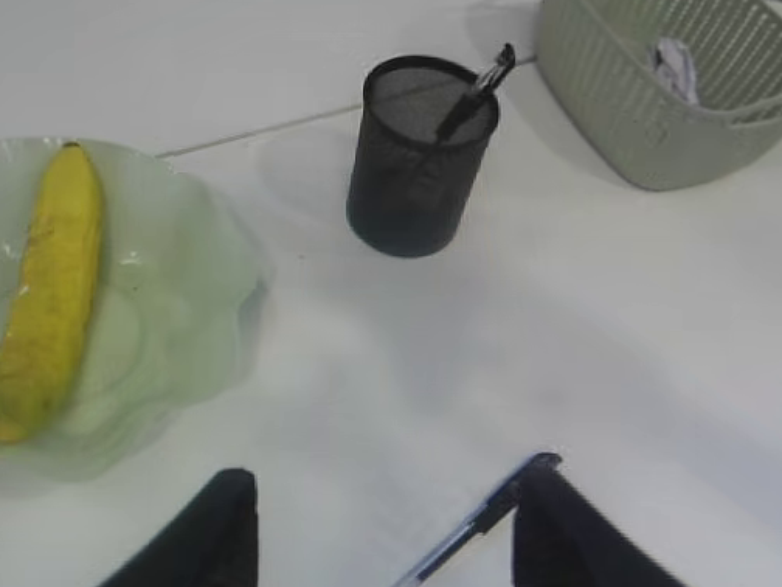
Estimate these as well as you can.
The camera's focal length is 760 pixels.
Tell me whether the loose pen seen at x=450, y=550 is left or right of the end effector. right
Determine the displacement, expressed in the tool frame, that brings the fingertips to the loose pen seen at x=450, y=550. 3.6 cm to the right, then 18.3 cm down, then 22.9 cm forward
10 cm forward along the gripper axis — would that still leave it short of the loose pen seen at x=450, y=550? yes
